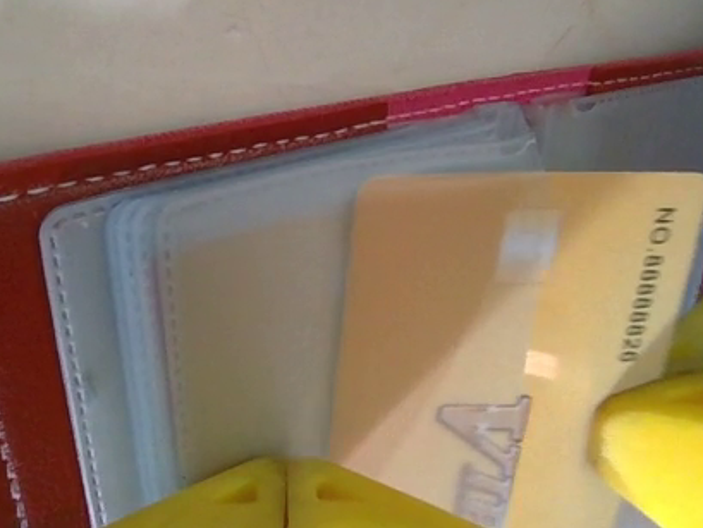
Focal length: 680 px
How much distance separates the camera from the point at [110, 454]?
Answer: Looks like 3.1 in.
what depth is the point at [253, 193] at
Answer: Roughly 2.9 in.
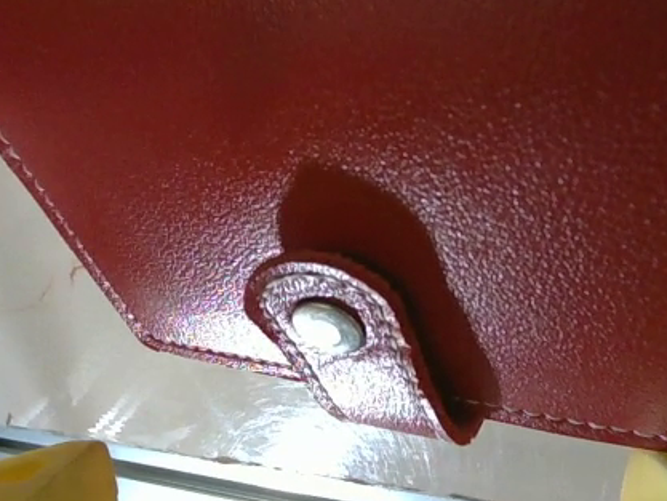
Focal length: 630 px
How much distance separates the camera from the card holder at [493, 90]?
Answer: Looks like 2.1 in.
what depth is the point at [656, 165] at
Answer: Roughly 2.1 in.
